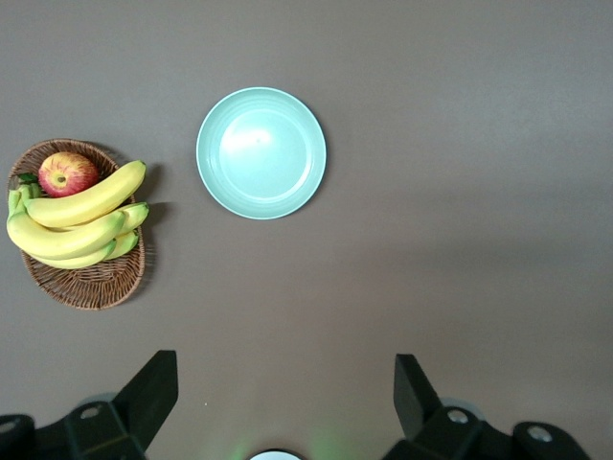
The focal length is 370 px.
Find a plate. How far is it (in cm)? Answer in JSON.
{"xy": [261, 146], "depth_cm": 58.1}
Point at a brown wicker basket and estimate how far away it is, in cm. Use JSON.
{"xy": [99, 287], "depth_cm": 63.0}
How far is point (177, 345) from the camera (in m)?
0.66
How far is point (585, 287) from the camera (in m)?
0.62
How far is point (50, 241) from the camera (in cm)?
51.8
